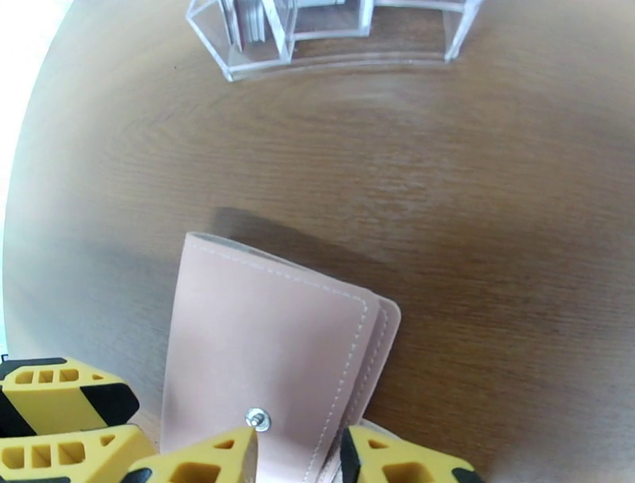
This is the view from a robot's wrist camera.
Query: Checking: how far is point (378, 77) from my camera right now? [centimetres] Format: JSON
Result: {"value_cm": 10.2}
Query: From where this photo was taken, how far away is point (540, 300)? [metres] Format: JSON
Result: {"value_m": 0.082}
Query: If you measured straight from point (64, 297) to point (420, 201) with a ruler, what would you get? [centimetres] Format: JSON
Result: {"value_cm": 25.1}
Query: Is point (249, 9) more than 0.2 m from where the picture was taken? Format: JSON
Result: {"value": false}
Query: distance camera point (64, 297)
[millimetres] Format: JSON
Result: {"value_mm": 202}
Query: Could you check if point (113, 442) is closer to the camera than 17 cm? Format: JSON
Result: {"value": true}
